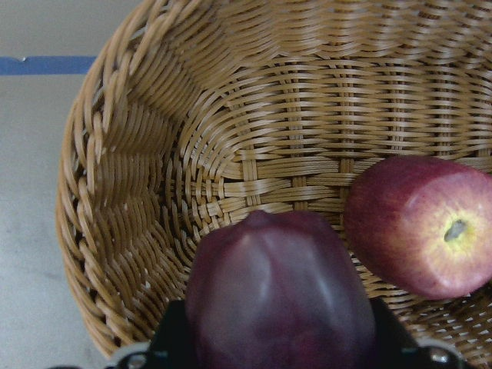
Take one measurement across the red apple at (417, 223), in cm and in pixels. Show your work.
Real size ≈ 7.4 cm
Edges: (417, 156), (417, 294)
Apparent size = 294 - 156 = 138 px
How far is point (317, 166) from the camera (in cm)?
22.3
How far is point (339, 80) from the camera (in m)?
0.218
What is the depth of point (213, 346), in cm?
12.3
